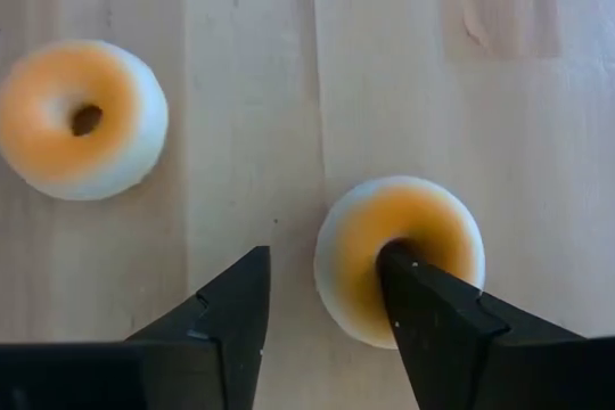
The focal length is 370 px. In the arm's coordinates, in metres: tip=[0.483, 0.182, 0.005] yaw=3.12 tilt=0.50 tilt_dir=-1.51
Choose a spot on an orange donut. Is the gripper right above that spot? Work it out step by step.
Orange donut: at (436, 228)
Spot straight below the gripper: (333, 265)
Error right in the picture ≈ 0.027 m
Error up in the picture ≈ 0.010 m
Picture right, in the arm's axes = (cos(yaw), sin(yaw)) = (cos(3.12), sin(3.12)) = (-1.000, 0.022)
Picture up, in the arm's axes = (-sin(yaw), cos(yaw)) = (-0.022, -1.000)
Move = error right × picture right + error up × picture up = 0.027 × (-1.000, 0.022) + 0.010 × (-0.022, -1.000) = (-0.027, -0.009) m
New position = tip + move = (0.483, 0.182) + (-0.027, -0.009) = (0.456, 0.173) m
Distance to move = √((-0.027)² + (-0.009)²) = 0.028 m
Lined up (within 0.02 m)? 0.028 ≥ 0.02, so no
